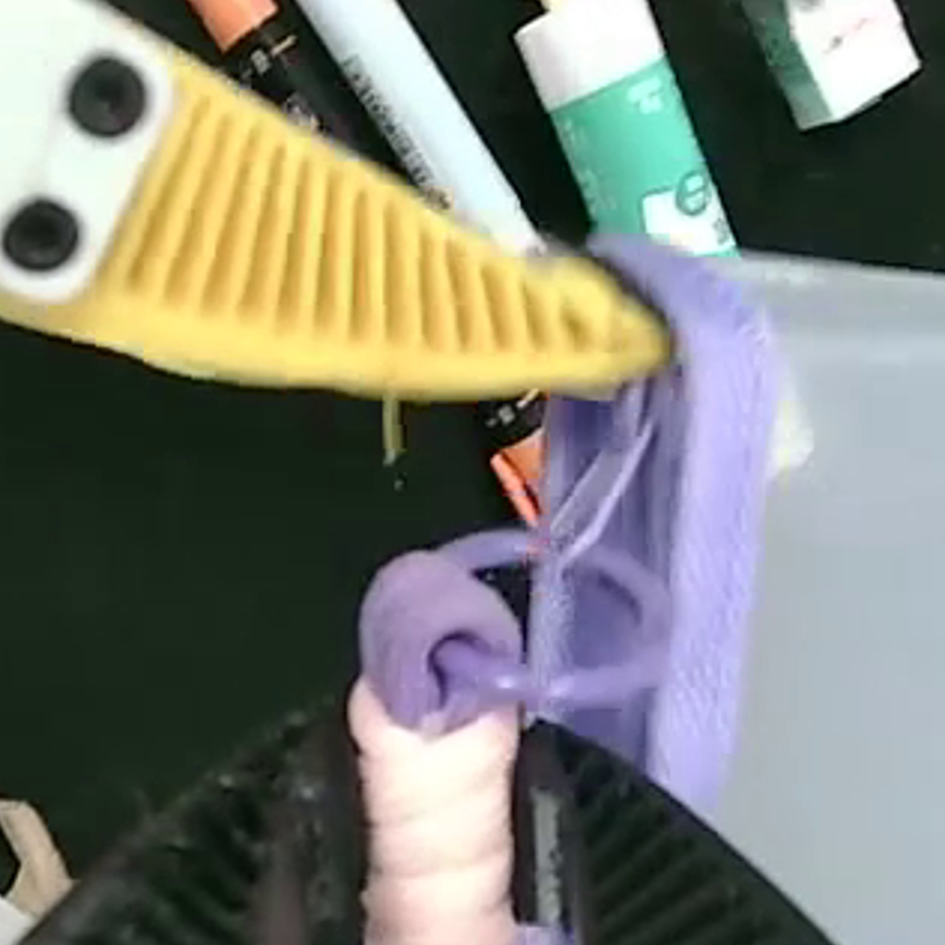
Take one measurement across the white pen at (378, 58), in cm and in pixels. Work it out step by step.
Actual size: about 1.3 cm
Endpoints: (349, 78), (416, 34)
Size in pixels = sqrt((416 - 349)^2 + (78 - 34)^2) = 80 px
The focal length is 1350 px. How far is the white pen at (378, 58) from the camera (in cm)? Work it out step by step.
Distance = focal length * actual size / size in pixels = 1350 * 1.3 / 80 = 21.9 cm
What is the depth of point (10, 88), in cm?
9.5
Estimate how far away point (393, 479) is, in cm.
23.7
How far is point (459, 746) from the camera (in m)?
0.116
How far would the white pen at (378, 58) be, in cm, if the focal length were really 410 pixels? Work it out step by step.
Distance = focal length * actual size / size in pixels = 410 * 1.3 / 80 = 6.7 cm
